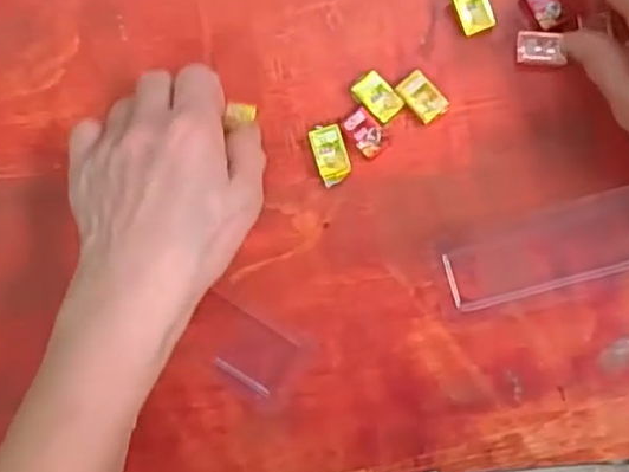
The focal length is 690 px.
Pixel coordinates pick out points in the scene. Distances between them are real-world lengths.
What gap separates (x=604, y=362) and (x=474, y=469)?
85 millimetres

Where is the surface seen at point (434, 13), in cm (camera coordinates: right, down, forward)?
(6.6, -12.1, 36.3)

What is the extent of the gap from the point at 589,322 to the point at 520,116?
0.11m

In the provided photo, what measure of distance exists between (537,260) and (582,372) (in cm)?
6.0

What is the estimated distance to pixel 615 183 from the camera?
0.35 metres

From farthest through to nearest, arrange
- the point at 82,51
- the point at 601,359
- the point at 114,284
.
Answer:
1. the point at 82,51
2. the point at 601,359
3. the point at 114,284

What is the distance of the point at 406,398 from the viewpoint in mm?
360

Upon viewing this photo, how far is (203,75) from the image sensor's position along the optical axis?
1.089 ft

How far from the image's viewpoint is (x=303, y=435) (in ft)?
1.20

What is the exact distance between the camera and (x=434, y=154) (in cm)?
36.2

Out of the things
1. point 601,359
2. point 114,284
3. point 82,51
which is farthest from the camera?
point 82,51

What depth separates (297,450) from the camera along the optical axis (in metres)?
0.36

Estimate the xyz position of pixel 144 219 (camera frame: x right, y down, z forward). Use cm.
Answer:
(-7.4, -0.8, 30.4)

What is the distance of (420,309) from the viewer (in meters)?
0.36

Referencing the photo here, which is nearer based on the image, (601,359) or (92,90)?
(601,359)

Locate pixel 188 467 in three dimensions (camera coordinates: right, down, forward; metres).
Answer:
(-0.065, 0.120, 0.375)

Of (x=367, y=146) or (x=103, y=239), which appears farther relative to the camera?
(x=367, y=146)

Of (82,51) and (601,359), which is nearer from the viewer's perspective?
(601,359)

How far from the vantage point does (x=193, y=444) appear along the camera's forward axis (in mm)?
377

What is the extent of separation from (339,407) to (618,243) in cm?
16.6

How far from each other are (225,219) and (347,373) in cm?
11.1

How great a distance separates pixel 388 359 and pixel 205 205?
0.13 m

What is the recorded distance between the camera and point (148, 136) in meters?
0.31
